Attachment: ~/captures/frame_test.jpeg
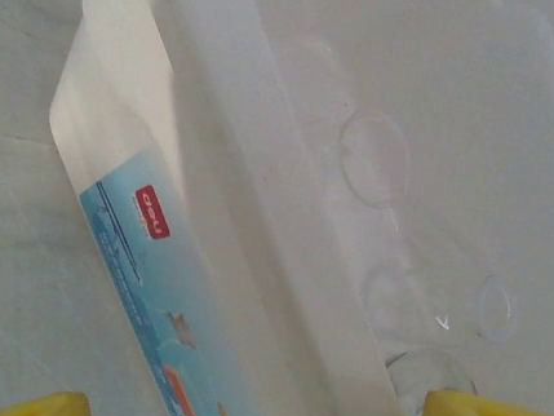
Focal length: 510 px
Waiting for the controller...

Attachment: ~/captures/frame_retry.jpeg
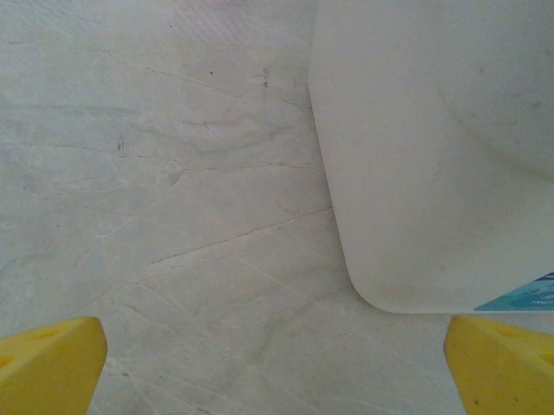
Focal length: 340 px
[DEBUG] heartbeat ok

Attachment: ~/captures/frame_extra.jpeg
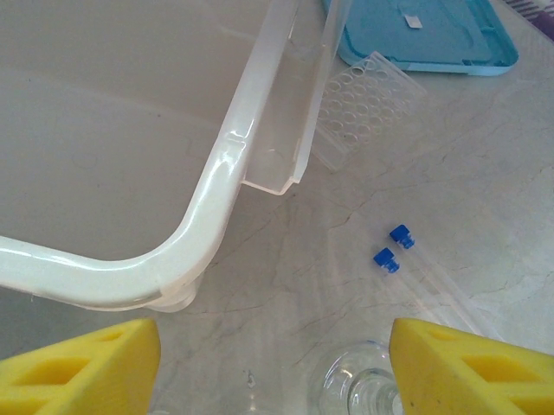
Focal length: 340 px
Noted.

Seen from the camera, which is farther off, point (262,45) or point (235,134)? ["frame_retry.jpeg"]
point (262,45)
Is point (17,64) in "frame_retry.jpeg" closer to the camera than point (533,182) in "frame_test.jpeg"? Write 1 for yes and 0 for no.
1
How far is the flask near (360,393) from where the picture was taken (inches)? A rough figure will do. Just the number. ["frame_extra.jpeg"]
10
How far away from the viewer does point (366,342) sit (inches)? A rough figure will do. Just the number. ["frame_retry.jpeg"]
6
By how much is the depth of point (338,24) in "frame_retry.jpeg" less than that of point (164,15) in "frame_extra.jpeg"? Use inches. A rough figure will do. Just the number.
4
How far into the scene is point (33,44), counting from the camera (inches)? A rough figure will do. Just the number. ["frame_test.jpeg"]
9
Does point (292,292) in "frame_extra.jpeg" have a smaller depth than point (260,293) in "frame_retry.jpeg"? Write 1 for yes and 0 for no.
0
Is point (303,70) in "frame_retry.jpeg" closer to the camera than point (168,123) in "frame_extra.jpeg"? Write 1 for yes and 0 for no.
1
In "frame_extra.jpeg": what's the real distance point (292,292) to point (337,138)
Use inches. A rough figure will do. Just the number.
7
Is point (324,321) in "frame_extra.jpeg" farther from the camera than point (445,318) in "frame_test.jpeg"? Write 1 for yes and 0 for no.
0
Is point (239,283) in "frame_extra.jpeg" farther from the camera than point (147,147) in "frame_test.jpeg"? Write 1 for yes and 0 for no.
1
